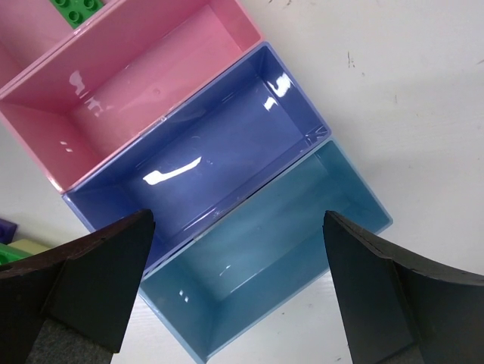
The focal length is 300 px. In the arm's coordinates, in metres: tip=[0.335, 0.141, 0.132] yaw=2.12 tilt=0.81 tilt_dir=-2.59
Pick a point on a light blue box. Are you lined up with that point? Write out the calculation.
Light blue box: pixel (287, 250)
Going straight down, the gripper lands at: (240, 204)
Gap right in the image ≈ 0.040 m
Gap up in the image ≈ -0.051 m
Image right, in the arm's axes = (cos(yaw), sin(yaw)) = (cos(2.12), sin(2.12)) = (-0.522, 0.853)
Image up, in the arm's axes = (-sin(yaw), cos(yaw)) = (-0.853, -0.522)
Move = gap right × image right + gap up × image up = 0.040 × (-0.522, 0.853) + (-0.051) × (-0.853, -0.522) = (0.023, 0.061) m
Goal = tip + move = (0.335, 0.141) + (0.023, 0.061) = (0.358, 0.202) m
Length of the move = √(0.023² + 0.061²) = 0.065 m
Lined up (within 0.02 m)? 0.065 ≥ 0.02, so no
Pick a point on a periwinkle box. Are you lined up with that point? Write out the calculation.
Periwinkle box: pixel (204, 144)
Going straight down, the gripper lands at: (240, 204)
Gap right in the image ≈ -0.034 m
Gap up in the image ≈ 0.044 m
Image right, in the arm's axes = (cos(yaw), sin(yaw)) = (cos(2.12), sin(2.12)) = (-0.522, 0.853)
Image up, in the arm's axes = (-sin(yaw), cos(yaw)) = (-0.853, -0.522)
Move = gap right × image right + gap up × image up = -0.034 × (-0.522, 0.853) + 0.044 × (-0.853, -0.522) = (-0.020, -0.052) m
Goal = tip + move = (0.335, 0.141) + (-0.020, -0.052) = (0.315, 0.089) m
Length of the move = √((-0.020)² + (-0.052)²) = 0.056 m
Lined up (within 0.02 m)? 0.056 ≥ 0.02, so no
